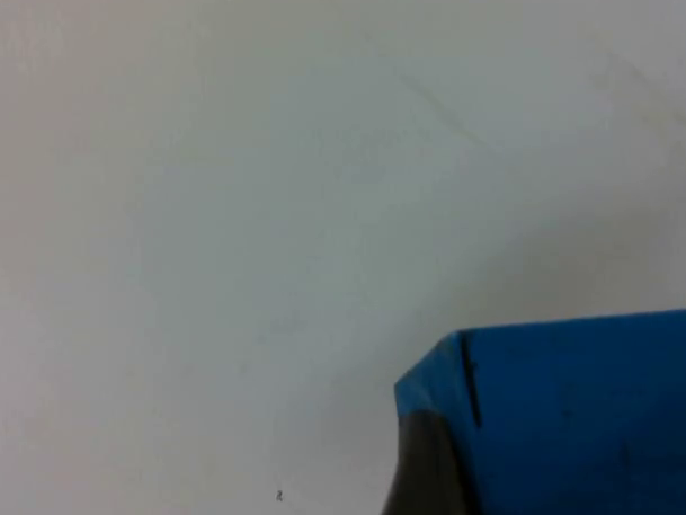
From the viewpoint of this photo, the point at (14,460) is 0.244 m away.
The point at (58,228) is at a depth of 0.269 m.
The camera is separated from the point at (589,286) by 0.277 m.
The segment joining the point at (58,228) and the point at (427,471) has a length of 0.220 m.
The range from the camera to the point at (352,278) is 0.272 m.
In camera coordinates, the point at (427,471) has a depth of 0.090 m.
